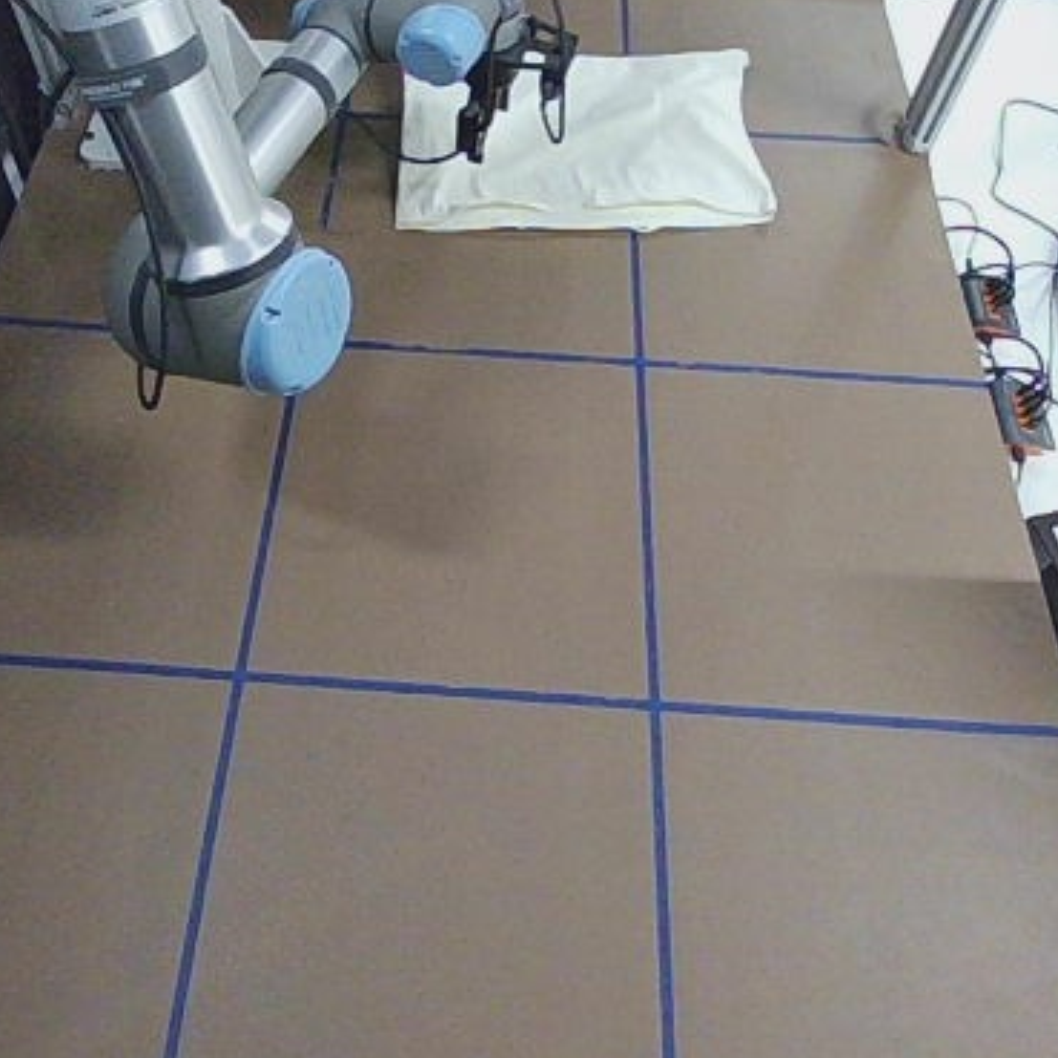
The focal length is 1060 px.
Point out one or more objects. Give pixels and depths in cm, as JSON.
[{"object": "black power strip", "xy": [1022, 399], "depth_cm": 128.3}]
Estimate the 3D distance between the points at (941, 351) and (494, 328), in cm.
52.4
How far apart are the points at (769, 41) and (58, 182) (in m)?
1.038
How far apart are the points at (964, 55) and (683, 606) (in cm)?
77.9
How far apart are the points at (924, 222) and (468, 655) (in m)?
0.826
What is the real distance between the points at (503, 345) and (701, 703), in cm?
45.9
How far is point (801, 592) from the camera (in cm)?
107.3
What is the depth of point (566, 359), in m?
1.237
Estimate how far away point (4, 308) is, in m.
1.272
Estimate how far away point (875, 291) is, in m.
1.300
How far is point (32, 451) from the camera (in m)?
1.160
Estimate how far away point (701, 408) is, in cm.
119.3
